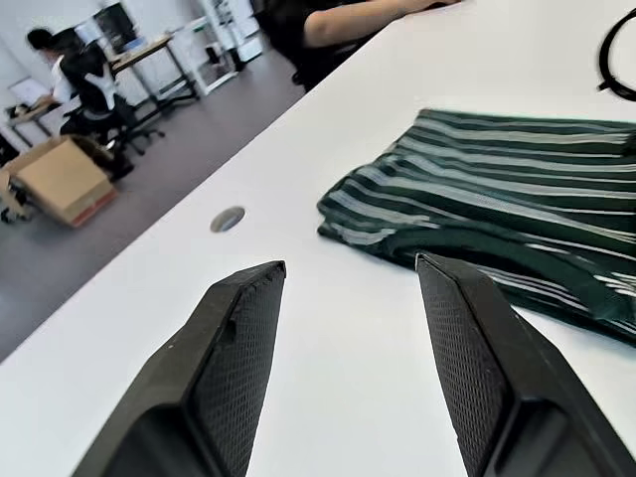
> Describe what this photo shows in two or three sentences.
A dark green garment with pale stripes lies folded on a white table, in front of two black gripper fingers. Behind the table is an office-like room with a cardboard box on the floor and a person seated at a desk. Another person's arm rests at the far edge of the table.
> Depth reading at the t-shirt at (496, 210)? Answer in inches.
About 10.0 inches.
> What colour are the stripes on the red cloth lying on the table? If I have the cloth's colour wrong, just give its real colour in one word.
Green
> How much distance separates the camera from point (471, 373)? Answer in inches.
About 2.5 inches.
